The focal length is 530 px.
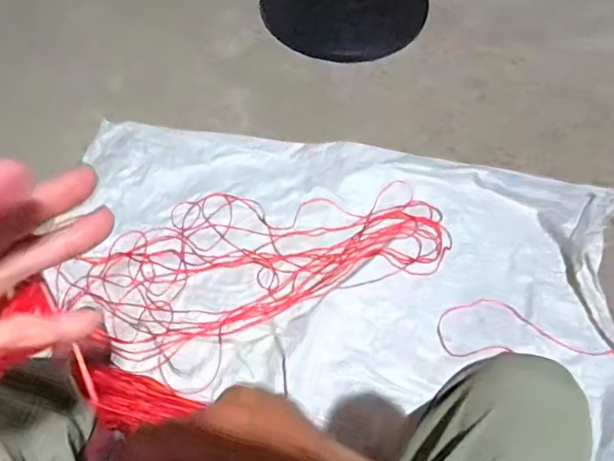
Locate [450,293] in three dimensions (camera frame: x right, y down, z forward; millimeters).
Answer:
(243, 109, 928)

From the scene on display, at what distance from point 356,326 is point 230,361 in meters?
0.22

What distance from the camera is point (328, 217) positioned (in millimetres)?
984

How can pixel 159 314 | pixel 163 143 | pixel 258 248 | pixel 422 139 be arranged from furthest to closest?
pixel 422 139 > pixel 163 143 > pixel 258 248 > pixel 159 314

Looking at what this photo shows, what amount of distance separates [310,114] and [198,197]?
1.185 ft

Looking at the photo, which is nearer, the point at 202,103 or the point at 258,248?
the point at 258,248

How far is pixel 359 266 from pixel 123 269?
0.41 metres

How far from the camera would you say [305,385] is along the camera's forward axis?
821 mm

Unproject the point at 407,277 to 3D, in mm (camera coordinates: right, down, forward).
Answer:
(172, 83, 940)

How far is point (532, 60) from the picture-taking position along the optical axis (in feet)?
4.57

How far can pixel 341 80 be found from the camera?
1202 millimetres

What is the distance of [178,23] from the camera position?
1.22m

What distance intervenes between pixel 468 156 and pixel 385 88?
0.23 metres

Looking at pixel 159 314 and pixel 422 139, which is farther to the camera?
pixel 422 139

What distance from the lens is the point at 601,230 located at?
0.95 metres

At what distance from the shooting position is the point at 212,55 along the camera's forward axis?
1216 mm

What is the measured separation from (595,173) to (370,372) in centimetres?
57.9

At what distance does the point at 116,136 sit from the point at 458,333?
73.9 cm

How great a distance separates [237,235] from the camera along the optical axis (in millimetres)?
950

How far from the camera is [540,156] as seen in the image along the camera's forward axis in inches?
45.27

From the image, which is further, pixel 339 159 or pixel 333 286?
pixel 339 159

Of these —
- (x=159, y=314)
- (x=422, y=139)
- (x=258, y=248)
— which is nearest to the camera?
(x=159, y=314)

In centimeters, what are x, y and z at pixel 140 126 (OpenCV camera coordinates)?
(-33.9, -21.1, 106.3)
